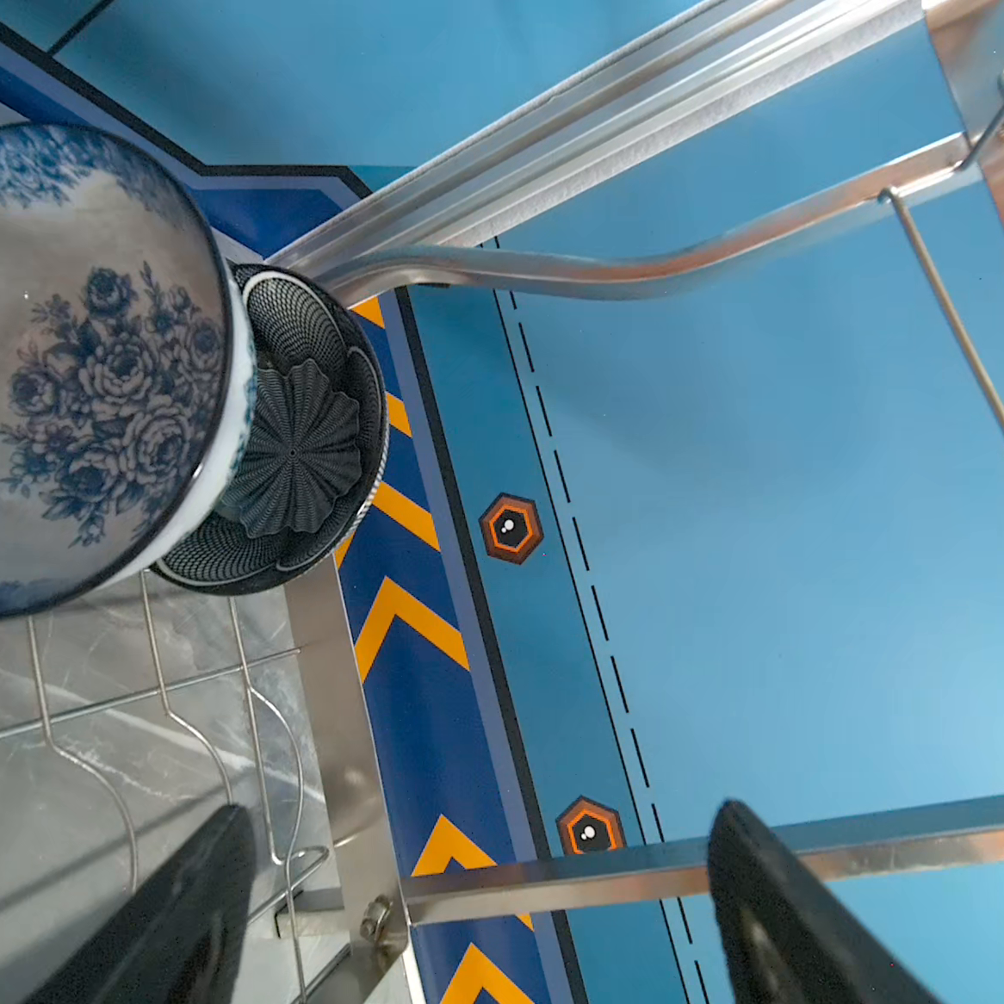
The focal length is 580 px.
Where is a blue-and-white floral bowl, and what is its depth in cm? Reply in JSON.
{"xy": [14, 366], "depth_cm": 18.2}
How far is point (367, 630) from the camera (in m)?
0.447
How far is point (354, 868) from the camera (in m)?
0.255
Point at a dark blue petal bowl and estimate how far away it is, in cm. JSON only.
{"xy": [300, 437], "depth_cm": 25.5}
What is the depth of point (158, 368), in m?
0.187
